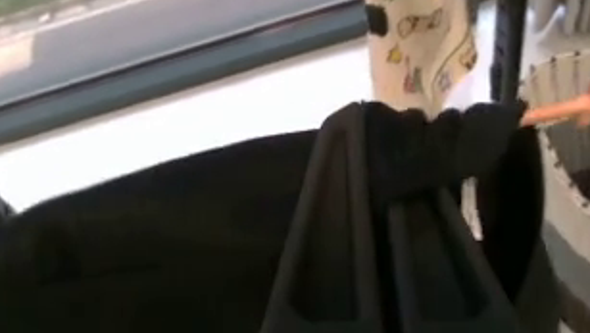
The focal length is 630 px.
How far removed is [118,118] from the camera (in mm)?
1606

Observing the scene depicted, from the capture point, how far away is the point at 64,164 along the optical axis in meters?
1.548

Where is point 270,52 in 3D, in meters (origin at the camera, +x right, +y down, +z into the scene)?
(-0.068, -0.292, 1.616)

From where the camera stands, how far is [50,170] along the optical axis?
154.3 cm

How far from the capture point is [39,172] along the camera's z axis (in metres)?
1.545

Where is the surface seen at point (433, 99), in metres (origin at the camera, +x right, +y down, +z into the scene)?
(0.165, -0.080, 0.748)

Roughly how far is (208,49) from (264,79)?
0.597 feet

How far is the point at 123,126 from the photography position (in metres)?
1.585

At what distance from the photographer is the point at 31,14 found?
151.0cm

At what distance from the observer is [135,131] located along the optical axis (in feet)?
5.155

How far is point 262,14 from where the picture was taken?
1.668 meters

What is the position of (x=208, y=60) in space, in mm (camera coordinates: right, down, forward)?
(-227, -272, 1620)

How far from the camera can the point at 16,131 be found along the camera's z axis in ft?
5.333
